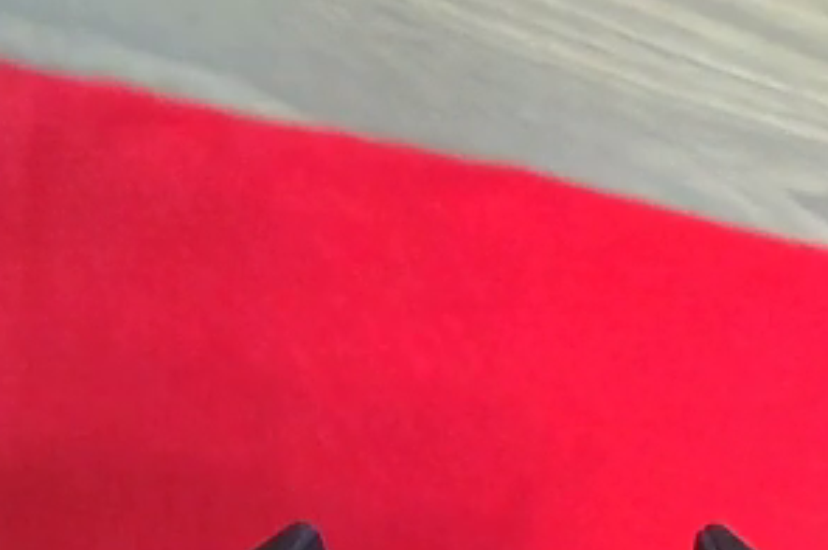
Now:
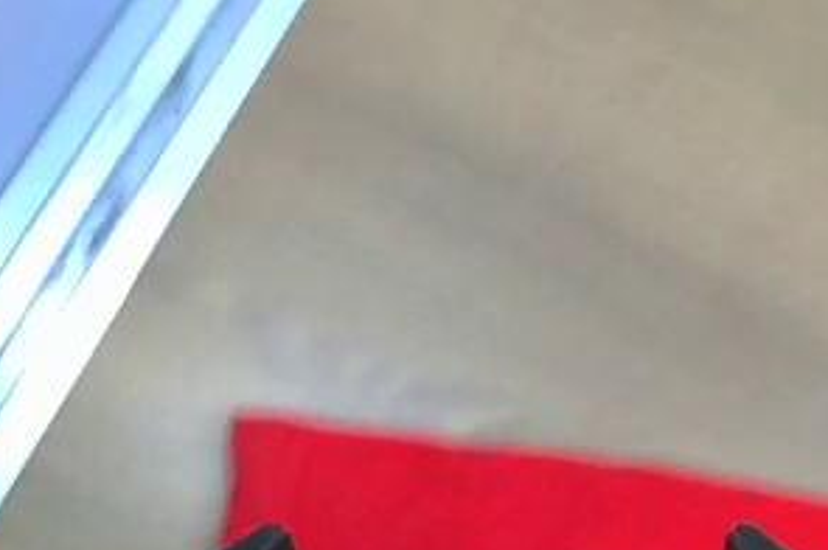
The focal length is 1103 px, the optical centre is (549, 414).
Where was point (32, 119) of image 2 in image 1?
out of view
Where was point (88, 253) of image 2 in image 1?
out of view
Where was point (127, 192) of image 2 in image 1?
out of view
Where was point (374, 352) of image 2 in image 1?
out of view
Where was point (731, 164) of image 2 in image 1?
out of view
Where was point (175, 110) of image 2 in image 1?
out of view
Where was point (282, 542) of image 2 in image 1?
on the gripper
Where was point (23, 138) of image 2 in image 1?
out of view
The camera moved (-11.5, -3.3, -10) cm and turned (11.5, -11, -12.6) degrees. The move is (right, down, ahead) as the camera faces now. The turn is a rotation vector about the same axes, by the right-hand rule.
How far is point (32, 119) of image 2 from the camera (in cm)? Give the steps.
Same point in image 1: out of view, so can't triangulate
Depth by eye ~ 29.8 cm
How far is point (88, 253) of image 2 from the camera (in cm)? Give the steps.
Same point in image 1: out of view, so can't triangulate
Depth by eye ~ 29.6 cm
